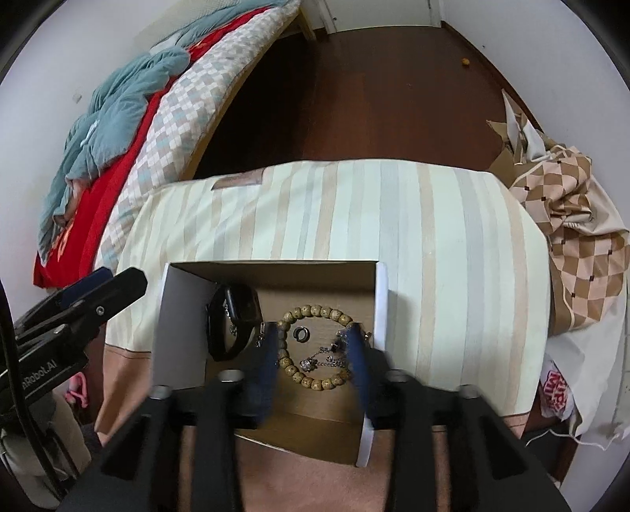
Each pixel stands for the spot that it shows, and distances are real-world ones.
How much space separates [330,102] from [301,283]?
3.534ft

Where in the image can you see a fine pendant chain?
[321,360]

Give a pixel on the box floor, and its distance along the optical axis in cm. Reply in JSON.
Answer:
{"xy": [315, 406], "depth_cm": 18.1}

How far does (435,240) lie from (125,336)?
16.75 inches

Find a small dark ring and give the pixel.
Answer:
(302, 334)

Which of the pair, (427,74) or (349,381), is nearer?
(349,381)

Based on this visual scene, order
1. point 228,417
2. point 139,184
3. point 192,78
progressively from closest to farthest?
point 228,417
point 139,184
point 192,78

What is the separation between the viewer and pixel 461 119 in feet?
2.32

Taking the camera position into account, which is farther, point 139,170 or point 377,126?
point 377,126

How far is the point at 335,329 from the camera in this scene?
19.5 centimetres

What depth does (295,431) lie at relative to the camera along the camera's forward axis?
0.480 ft

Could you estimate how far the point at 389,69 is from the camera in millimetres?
912

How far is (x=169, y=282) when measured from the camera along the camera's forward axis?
183 mm

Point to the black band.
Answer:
[232,322]

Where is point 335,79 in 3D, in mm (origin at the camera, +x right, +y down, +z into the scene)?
(118, -988, 991)

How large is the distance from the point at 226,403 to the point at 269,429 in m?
0.11

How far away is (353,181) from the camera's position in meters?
0.23

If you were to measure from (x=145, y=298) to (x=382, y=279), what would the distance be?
0.32 meters

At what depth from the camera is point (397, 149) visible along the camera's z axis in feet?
2.49

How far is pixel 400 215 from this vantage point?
8.07 inches

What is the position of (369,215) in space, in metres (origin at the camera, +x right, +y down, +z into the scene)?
(0.052, -0.048, 0.215)
